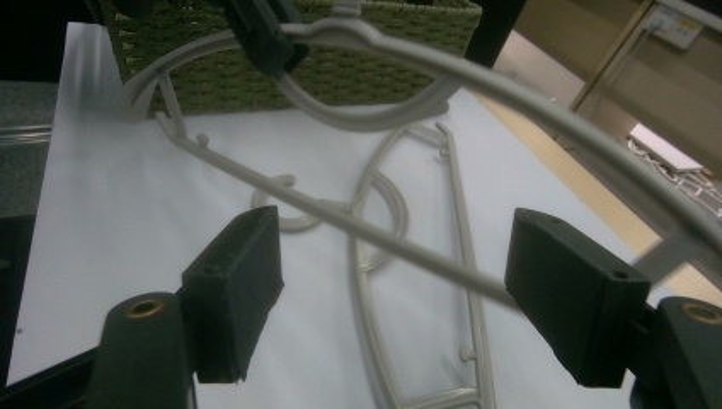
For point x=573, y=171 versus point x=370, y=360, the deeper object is point x=573, y=171.
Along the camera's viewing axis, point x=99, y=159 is 12.3 inches out.
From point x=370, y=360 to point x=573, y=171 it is 15.3 inches.
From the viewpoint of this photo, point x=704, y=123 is 46.9 inches away.
